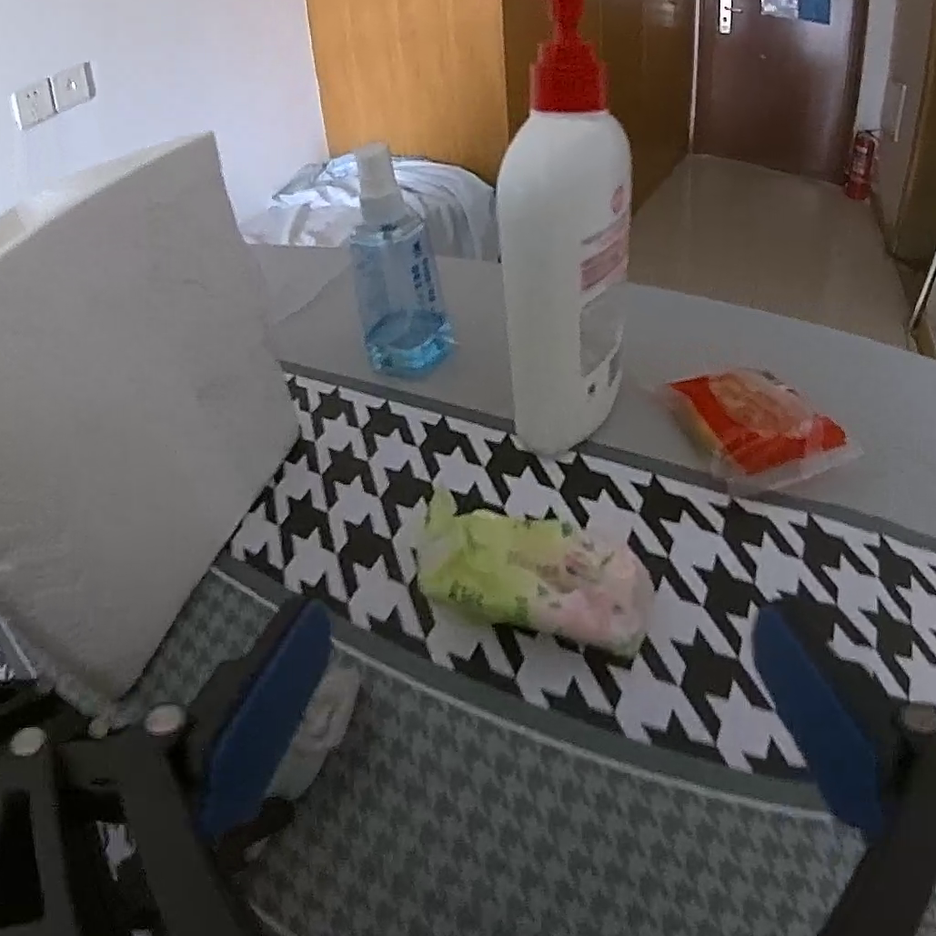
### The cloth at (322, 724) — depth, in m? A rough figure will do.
Maybe 0.16 metres.

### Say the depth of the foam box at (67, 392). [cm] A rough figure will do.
I'd say 13 centimetres.

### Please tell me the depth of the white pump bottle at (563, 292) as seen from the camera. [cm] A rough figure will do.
It's roughly 20 centimetres from the lens.

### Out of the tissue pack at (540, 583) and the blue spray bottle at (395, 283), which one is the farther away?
The more distant is the blue spray bottle.

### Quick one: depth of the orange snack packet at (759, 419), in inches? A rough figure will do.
It's 9 inches away.

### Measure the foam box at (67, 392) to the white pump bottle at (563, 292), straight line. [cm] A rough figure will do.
Roughly 18 centimetres.

